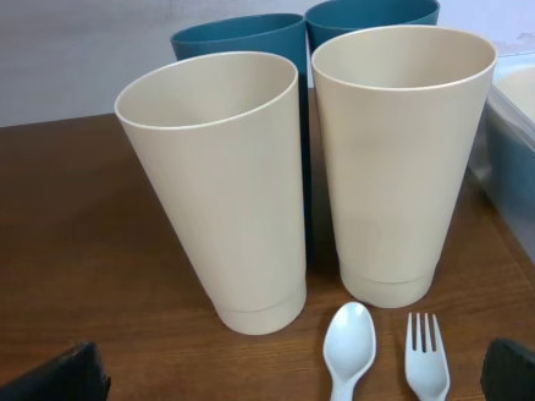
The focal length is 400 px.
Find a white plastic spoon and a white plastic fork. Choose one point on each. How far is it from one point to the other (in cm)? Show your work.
White plastic spoon: pixel (349, 341), depth ≈ 25.7 cm
White plastic fork: pixel (425, 360), depth ≈ 24.5 cm
Difference in the image plane ≈ 4.6 cm
Depth difference = 25.7 − 24.5 = 1.2 cm
Distance = √(difference in the image plane² + depth difference²) = √(4.6² + 1.2²) = 4.8 cm
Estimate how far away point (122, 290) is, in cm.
32.4
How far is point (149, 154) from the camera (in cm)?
17.8
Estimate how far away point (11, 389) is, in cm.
6.9
